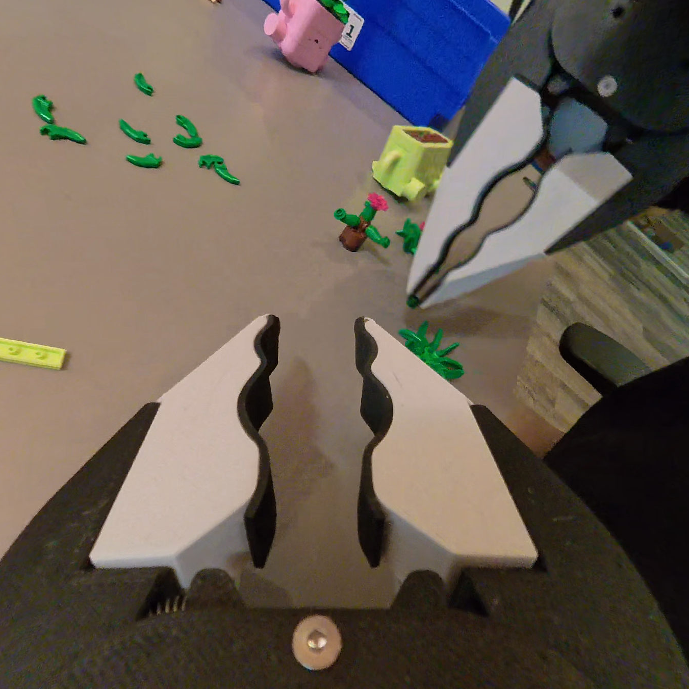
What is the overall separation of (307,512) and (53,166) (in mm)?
202

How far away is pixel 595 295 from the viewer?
2.45 meters

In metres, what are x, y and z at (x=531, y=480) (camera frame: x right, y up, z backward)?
(0.034, -0.026, -0.077)

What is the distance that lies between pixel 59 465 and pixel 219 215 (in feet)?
0.51

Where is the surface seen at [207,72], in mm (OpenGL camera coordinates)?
(-105, 203, -315)

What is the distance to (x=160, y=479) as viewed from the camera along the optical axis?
7.3 cm

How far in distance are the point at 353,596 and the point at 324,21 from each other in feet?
1.43

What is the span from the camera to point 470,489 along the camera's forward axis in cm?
7.5

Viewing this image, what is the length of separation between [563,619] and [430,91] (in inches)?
19.45

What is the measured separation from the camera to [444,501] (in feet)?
0.24

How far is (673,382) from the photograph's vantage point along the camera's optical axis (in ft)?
0.89

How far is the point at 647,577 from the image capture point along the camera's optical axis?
19.3cm

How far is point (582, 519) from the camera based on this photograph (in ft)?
0.23

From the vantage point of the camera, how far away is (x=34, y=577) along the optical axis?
0.06m

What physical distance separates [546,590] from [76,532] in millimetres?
73

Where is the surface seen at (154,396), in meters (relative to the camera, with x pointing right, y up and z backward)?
(-0.076, -0.021, -0.159)

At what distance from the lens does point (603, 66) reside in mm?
165

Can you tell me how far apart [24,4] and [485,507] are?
0.37 meters
